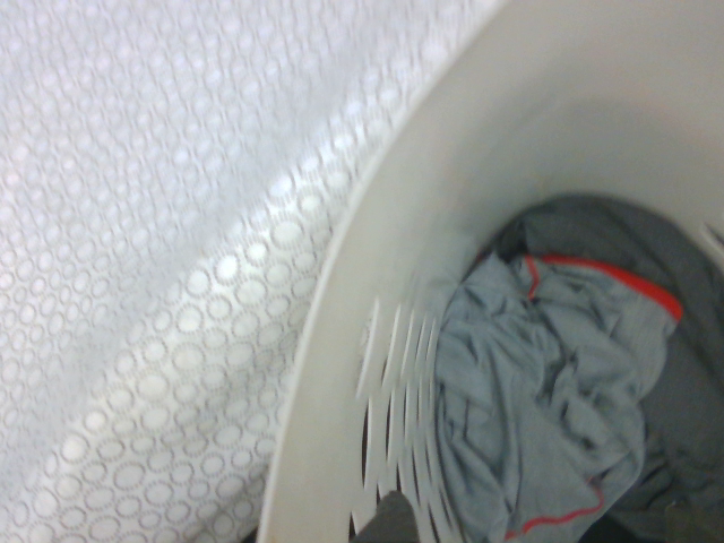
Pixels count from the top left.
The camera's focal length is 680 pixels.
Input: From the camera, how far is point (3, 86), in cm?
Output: 45.9 cm from the camera.
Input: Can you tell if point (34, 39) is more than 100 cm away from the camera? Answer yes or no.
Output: no
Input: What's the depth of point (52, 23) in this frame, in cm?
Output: I'd estimate 45.7 cm.
